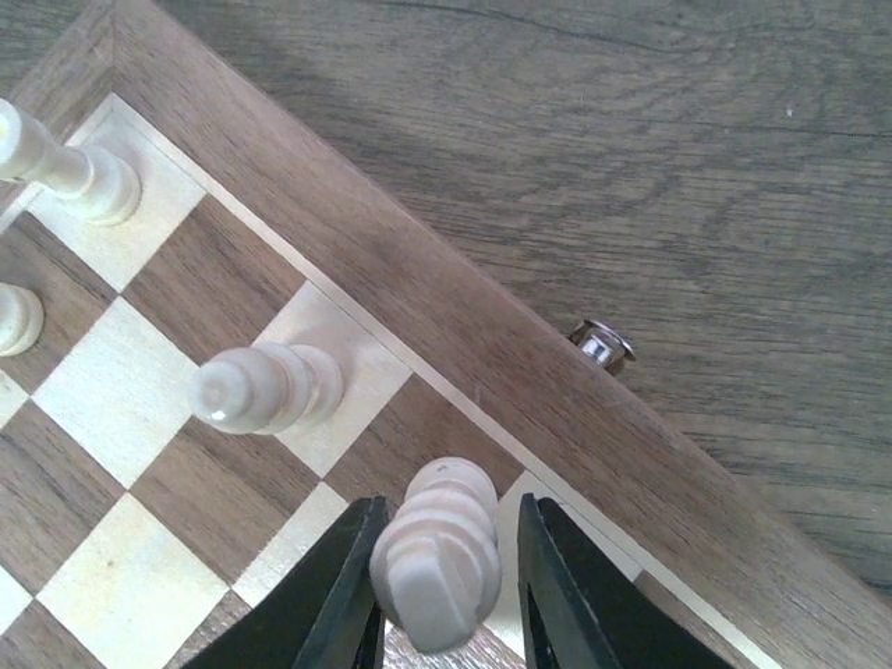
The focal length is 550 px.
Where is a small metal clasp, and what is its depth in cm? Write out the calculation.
Pixel: (593, 337)
Endpoints: (580, 324), (624, 364)
Span in the image = √((624 - 580)² + (364 - 324)²) = 59 px
True span ≈ 1.3 cm
Depth = focal length · true span / span in the image = 550 · 1.3 / 59 = 12.1 cm
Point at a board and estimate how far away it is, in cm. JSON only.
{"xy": [154, 526], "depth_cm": 11.5}
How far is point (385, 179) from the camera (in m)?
0.144
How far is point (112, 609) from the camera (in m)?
0.114
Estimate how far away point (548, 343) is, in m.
0.114
